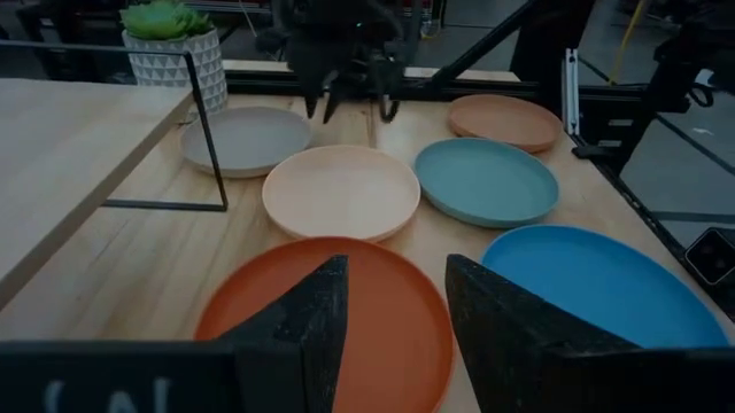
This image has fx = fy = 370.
**Question:** Camera-to-orange plate at <391, 316> range?
**Answer:** 32.0cm

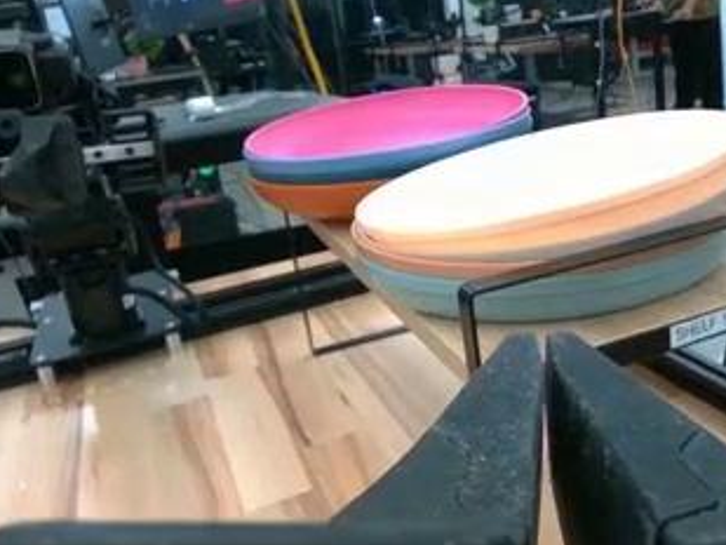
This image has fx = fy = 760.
**Question:** Camera-to-point at <562, 480> range?
**Answer:** 9.1cm

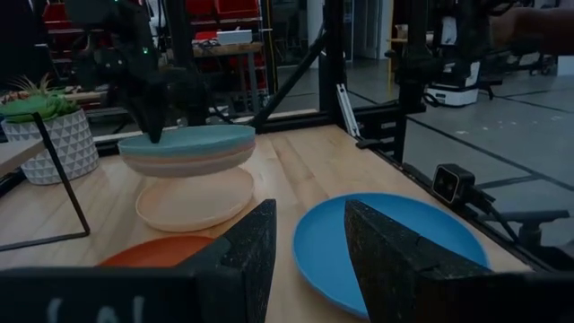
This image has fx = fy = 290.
**Question:** Camera-to-cream plate at <194, 199> range?
**Answer:** 48.1cm

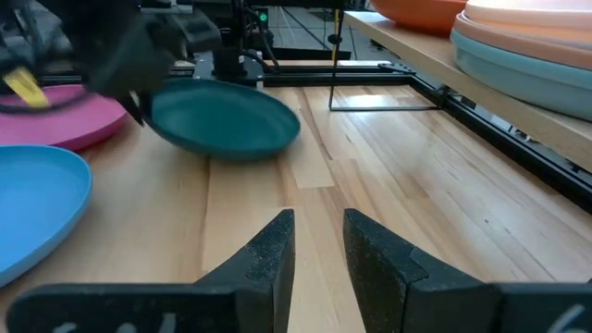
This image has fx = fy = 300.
**Question:** Camera-to-point at <227, 191> range?
**Answer:** 31.0cm

